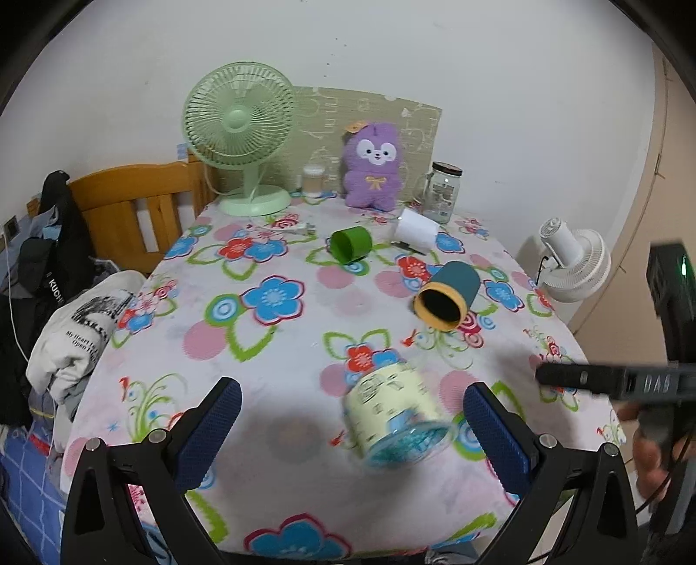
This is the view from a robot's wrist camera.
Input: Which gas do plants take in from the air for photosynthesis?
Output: Carbon dioxide
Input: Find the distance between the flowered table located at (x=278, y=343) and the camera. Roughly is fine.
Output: 0.29 m
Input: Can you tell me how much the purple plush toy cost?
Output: No, I can't tell its price from a photo.
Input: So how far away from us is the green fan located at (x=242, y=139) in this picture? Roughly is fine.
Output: 0.38 m
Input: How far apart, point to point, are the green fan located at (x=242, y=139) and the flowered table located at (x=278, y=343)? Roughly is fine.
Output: 0.36 m
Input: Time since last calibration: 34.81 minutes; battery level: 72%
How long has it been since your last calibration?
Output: 34.81 minutes
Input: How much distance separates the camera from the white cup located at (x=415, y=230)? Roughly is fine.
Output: 0.44 m
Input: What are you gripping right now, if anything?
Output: Nothing; my jaws are open.
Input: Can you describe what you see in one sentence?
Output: An open gripper faces a table with a floral cover, where several cups lie on their sides in front of a green fan, a purple plush toy and a glass jar.
